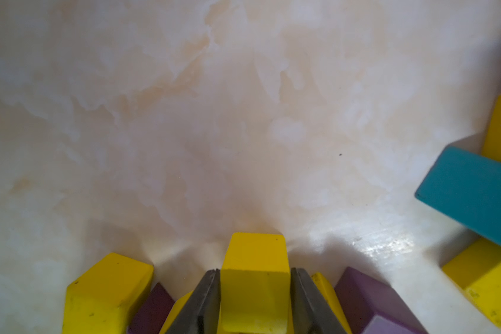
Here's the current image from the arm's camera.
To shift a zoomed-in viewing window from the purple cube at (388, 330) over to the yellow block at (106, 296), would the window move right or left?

Left.

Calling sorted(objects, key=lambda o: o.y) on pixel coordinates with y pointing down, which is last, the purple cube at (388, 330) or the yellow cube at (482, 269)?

The purple cube.

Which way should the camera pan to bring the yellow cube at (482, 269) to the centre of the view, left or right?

Right.

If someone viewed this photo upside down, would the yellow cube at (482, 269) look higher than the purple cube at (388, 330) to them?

No.

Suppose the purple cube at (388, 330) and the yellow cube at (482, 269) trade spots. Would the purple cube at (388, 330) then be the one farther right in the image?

Yes.

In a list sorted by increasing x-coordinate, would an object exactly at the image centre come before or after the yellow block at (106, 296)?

After.

